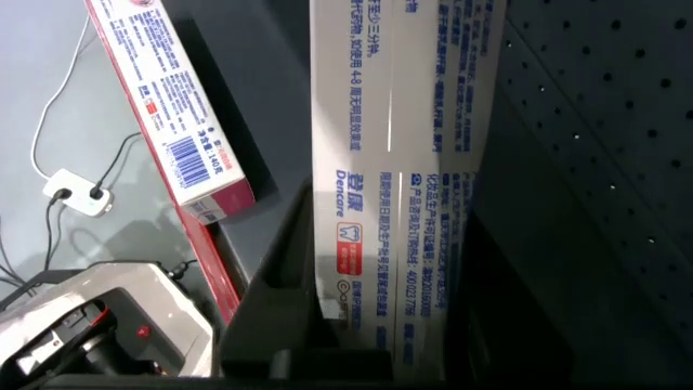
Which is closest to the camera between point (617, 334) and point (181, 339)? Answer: point (617, 334)
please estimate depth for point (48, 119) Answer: roughly 120.2cm
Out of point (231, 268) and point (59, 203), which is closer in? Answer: point (231, 268)
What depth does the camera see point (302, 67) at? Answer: roughly 31.7cm
